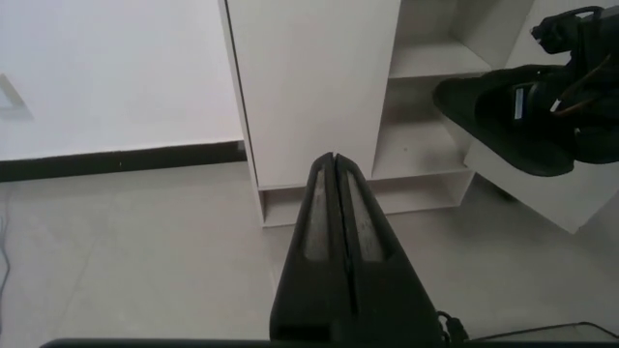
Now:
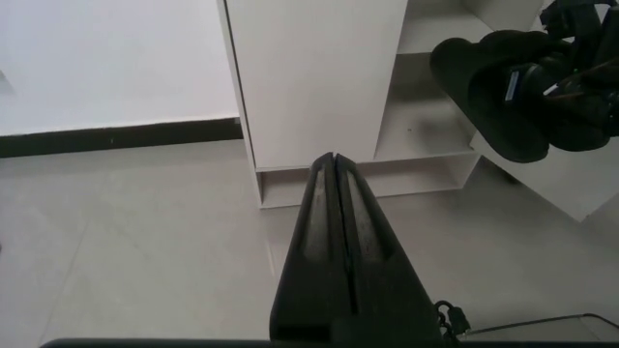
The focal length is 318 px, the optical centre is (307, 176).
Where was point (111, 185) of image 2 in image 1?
[118, 206]
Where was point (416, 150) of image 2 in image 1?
[412, 168]
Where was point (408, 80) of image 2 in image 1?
[403, 103]
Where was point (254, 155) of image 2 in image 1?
[257, 173]
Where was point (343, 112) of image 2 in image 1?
[341, 132]
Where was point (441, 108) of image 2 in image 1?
[436, 129]
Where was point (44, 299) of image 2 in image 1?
[49, 318]
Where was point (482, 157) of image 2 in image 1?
[476, 174]
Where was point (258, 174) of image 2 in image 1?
[261, 193]
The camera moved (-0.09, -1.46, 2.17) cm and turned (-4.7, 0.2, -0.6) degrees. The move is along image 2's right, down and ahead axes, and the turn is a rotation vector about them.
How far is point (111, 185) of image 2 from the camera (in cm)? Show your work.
In image 1: (118, 206)
Lens distortion: small
Without the rotation = (118, 206) rotated by (4.7, -0.2, 0.6) degrees = (117, 178)
Disparity in y = 178 - 185 = -7 px, too small to triangulate
Depth by eye ≈ 65.4 cm
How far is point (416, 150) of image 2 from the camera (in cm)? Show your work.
In image 1: (412, 168)
Lens distortion: small
Without the rotation = (412, 168) rotated by (4.7, -0.2, 0.6) degrees = (412, 143)
Disparity in y = 143 - 150 = -7 px, too small to triangulate
Depth by eye ≈ 57.0 cm
